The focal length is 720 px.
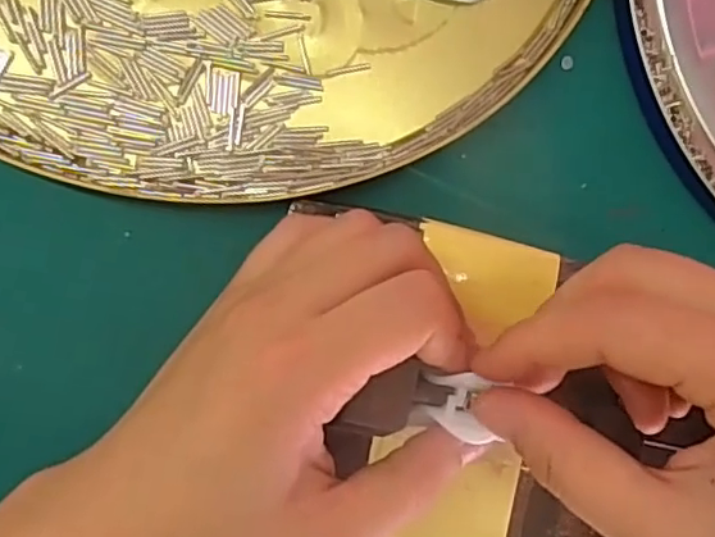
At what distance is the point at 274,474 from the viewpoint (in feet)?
0.633

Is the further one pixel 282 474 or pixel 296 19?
pixel 296 19

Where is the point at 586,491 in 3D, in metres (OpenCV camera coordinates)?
(0.056, 0.054, 0.177)

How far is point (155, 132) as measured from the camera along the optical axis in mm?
247

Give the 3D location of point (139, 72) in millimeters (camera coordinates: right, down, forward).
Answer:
(-73, -67, 246)

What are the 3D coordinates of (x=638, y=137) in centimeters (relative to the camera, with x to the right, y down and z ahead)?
(10.9, -5.0, 26.6)

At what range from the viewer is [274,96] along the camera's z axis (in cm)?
25.0

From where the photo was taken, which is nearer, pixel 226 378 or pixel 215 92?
pixel 226 378

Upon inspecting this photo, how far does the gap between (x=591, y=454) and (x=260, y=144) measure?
5.73 inches

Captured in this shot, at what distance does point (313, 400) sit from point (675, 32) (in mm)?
193

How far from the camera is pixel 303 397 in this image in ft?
0.615

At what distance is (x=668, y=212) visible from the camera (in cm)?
26.6

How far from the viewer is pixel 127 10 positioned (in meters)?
0.246

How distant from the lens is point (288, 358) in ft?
0.614

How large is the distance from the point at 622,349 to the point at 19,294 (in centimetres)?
72.2

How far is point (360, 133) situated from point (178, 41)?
69 mm

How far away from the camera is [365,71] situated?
9.99 inches

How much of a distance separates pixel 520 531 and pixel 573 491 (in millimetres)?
86

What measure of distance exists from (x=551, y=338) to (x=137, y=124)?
0.504 ft

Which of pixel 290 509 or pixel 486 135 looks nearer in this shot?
pixel 290 509

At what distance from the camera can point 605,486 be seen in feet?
0.576
